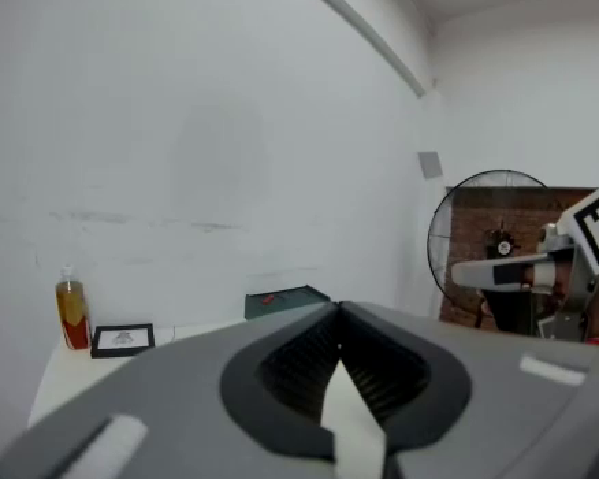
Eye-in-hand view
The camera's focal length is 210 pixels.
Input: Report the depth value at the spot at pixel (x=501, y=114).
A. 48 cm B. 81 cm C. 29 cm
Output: B.
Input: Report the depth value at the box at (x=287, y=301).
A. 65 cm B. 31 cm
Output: A.
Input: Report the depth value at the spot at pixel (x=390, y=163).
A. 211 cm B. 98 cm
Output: B.
